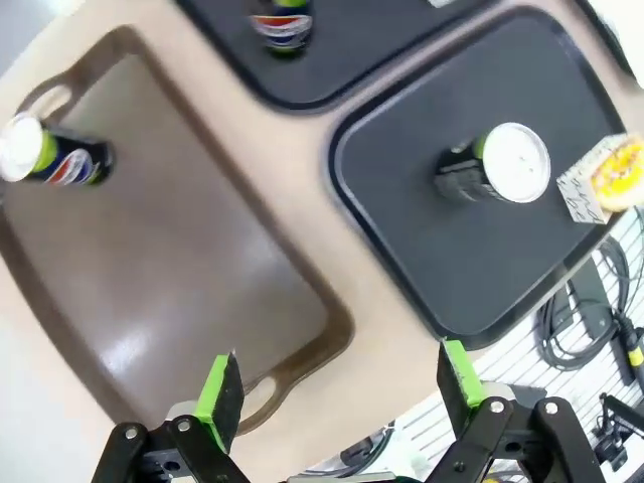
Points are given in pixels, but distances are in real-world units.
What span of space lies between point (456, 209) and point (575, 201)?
13.7 cm

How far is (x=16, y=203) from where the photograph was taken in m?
0.315

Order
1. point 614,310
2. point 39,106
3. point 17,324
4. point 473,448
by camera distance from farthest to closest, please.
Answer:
point 614,310
point 17,324
point 39,106
point 473,448

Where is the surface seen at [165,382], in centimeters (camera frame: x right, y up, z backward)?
(-16.5, -14.3, -34.2)

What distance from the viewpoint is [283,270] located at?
33.0 centimetres

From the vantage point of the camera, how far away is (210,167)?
1.041 ft

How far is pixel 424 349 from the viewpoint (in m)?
0.345

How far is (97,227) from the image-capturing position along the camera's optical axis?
0.321 metres

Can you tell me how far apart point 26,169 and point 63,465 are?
437 millimetres

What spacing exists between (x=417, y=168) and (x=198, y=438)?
0.293 m

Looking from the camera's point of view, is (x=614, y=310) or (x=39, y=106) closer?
(x=39, y=106)

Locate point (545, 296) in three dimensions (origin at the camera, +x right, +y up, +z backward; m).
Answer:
(0.240, -0.053, -0.340)

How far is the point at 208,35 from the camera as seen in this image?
0.987 feet

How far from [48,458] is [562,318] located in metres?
0.820

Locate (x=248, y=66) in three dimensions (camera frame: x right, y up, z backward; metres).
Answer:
(-0.069, 0.167, -0.307)

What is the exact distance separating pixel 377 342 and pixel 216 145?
24.0 centimetres

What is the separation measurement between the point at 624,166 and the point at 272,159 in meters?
0.347

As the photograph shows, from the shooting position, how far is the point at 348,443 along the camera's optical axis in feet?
1.168

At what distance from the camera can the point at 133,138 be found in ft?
1.021

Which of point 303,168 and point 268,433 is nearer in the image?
point 303,168

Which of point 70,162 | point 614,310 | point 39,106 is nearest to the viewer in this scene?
point 70,162

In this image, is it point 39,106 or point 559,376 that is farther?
point 559,376

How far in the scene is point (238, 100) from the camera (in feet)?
1.025
